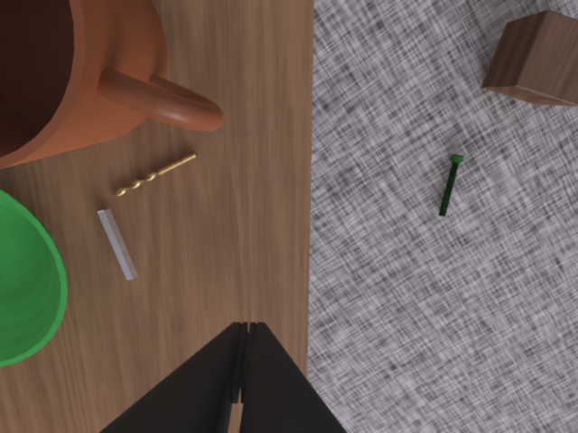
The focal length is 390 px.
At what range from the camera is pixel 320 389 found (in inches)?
9.77

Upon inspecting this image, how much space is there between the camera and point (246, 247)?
0.217 m

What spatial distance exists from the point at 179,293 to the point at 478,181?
0.177 meters

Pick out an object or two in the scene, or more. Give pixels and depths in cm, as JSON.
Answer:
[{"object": "mug", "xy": [93, 77], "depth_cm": 11.8}, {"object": "cube", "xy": [537, 60], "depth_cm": 16.4}, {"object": "bolt", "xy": [450, 183], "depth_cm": 20.6}]

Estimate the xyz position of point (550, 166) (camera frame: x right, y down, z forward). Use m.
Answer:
(0.140, -0.027, 0.209)

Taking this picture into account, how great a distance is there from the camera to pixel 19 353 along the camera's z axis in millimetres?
203

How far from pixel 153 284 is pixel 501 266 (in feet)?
0.655

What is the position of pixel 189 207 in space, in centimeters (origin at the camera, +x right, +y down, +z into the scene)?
(-5.3, -0.5, 21.0)

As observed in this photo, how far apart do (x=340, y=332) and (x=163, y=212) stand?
4.92 inches

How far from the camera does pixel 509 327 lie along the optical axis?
0.782 ft

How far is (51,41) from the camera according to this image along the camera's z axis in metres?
0.180

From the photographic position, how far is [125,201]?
20.8 centimetres

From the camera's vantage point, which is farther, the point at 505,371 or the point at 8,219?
the point at 505,371

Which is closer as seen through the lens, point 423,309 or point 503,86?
point 503,86

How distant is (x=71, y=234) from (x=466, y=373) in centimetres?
24.9

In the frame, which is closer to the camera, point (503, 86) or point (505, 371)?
point (503, 86)

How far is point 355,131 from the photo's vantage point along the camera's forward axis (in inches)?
7.91

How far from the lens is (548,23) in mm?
160
